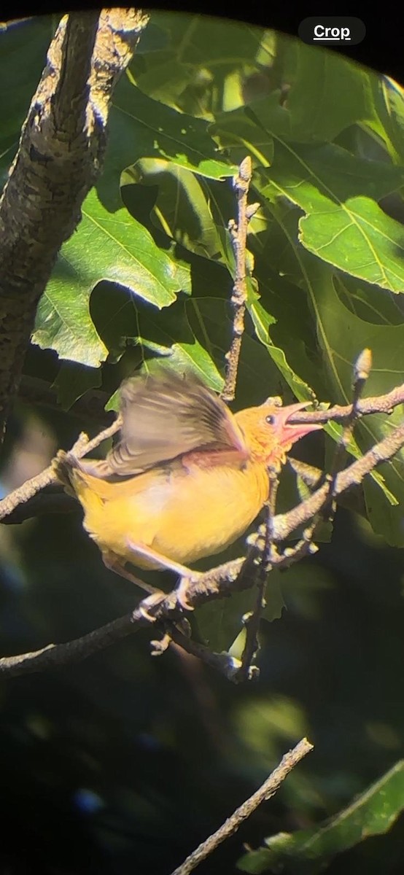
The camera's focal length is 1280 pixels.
**need distance the thin twig near (238, 271) to the yellow bird near (179, 472)
Measure in cm. Tell me briefly.**
About 9.7 centimeters, straight-line.

**Before I go further, how long is the thin twig near (238, 271) (cm)? Tell me briefly.**
Roughly 11.3 centimeters.

**What's the distance from my viewpoint to the green leaf near (95, 264) (cm)? Tell me briefly.**
It's roughly 59.3 centimeters from the lens.

